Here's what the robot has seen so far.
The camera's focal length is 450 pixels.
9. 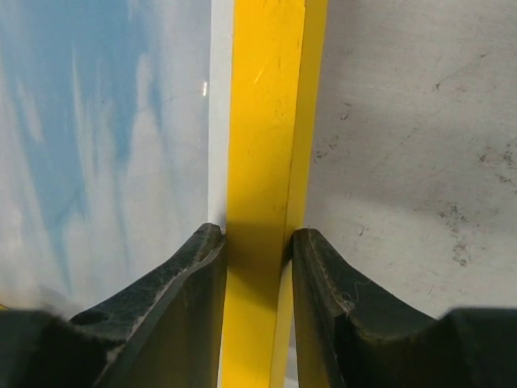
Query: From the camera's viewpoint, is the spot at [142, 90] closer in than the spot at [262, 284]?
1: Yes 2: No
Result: 2: No
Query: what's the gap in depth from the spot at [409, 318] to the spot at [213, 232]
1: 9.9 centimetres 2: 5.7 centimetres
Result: 2: 5.7 centimetres
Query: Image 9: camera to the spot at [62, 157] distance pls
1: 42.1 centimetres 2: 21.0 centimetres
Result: 2: 21.0 centimetres
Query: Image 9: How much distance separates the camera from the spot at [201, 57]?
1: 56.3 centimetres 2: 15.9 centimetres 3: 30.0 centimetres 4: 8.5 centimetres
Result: 2: 15.9 centimetres
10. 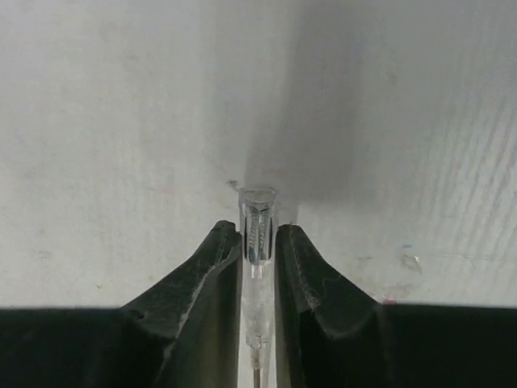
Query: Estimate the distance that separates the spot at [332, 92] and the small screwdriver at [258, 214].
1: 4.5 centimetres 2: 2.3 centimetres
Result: 1: 4.5 centimetres
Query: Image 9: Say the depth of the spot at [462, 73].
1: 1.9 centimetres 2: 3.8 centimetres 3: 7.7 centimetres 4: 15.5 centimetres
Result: 4: 15.5 centimetres
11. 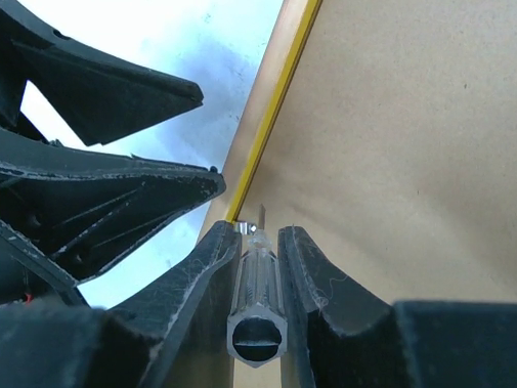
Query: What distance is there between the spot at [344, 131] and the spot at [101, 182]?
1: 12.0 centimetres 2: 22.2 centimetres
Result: 1: 12.0 centimetres
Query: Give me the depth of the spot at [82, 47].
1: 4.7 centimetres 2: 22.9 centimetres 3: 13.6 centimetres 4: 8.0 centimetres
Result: 2: 22.9 centimetres
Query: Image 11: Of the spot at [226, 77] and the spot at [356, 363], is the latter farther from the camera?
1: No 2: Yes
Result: 1: No
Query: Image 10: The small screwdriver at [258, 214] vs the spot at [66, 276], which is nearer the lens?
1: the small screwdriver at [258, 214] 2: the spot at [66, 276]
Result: 1: the small screwdriver at [258, 214]
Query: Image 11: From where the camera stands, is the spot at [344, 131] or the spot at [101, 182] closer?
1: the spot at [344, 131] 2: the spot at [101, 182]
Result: 2: the spot at [101, 182]
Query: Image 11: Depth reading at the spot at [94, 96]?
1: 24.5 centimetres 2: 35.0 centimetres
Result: 1: 24.5 centimetres
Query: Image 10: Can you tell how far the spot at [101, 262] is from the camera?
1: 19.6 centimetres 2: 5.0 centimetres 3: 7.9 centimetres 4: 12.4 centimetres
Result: 1: 19.6 centimetres
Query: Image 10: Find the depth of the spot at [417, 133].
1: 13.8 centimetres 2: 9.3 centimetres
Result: 1: 13.8 centimetres
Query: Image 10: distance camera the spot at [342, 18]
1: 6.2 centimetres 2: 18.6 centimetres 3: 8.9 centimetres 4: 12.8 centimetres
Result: 4: 12.8 centimetres
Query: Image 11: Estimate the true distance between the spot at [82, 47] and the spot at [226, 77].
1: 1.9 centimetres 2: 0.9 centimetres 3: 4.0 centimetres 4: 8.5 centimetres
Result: 4: 8.5 centimetres
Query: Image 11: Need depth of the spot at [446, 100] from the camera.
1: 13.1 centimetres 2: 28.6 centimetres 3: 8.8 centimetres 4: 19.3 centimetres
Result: 4: 19.3 centimetres
